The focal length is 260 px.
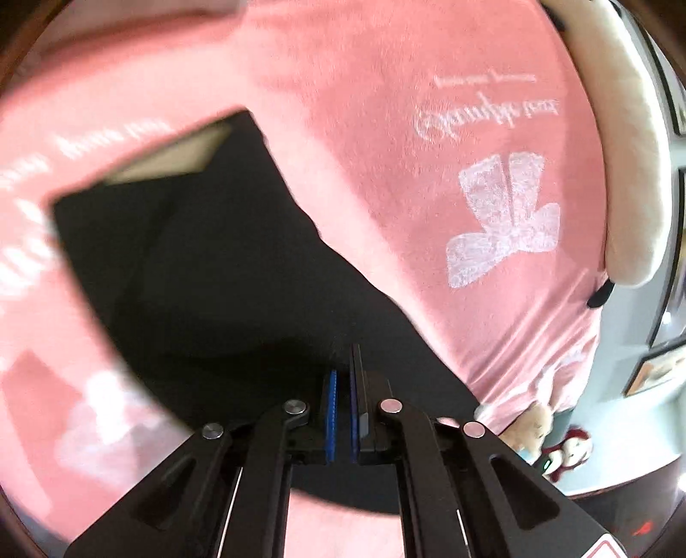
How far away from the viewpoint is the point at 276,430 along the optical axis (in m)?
0.064

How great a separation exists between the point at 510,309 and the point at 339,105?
1.658 ft

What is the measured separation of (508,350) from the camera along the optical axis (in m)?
0.558

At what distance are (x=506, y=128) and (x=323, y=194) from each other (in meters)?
0.315

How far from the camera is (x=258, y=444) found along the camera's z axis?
5.8 cm

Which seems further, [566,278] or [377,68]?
[566,278]

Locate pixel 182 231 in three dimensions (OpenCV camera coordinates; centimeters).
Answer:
(-8.8, -3.1, 12.5)

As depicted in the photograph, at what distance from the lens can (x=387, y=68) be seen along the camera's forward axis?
257 mm

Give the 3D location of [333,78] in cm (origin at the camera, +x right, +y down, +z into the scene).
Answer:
(-1.3, -26.9, 26.2)

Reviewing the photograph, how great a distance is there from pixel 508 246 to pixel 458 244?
109 millimetres

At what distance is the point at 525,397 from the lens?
706 mm

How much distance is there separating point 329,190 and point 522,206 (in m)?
0.337

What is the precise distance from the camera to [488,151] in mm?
327

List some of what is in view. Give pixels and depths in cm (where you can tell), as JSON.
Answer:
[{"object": "cream cushion", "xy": [617, 150]}, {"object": "pink blanket", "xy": [386, 107], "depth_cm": 29.0}]

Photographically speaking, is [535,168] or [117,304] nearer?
[117,304]

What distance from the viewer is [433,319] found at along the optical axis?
49.2 centimetres

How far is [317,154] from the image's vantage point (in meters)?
0.314

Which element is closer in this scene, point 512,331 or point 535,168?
point 535,168
